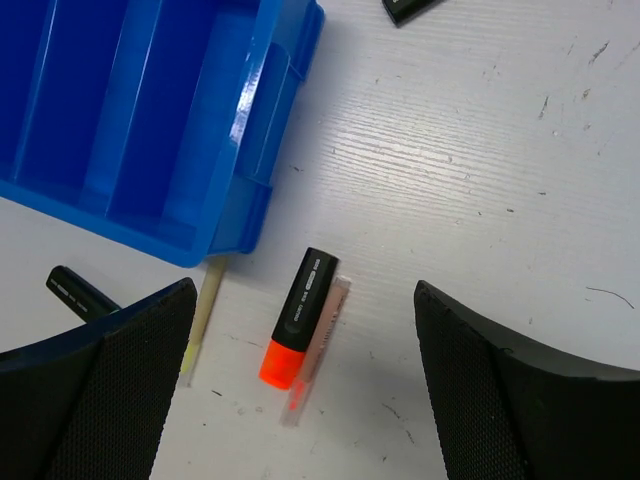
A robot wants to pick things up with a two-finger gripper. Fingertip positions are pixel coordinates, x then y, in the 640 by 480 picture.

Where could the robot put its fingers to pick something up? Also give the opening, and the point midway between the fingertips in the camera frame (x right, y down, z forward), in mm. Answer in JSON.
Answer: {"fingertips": [[72, 318], [93, 272]], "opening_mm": 47, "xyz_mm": [-208, 43, 340]}

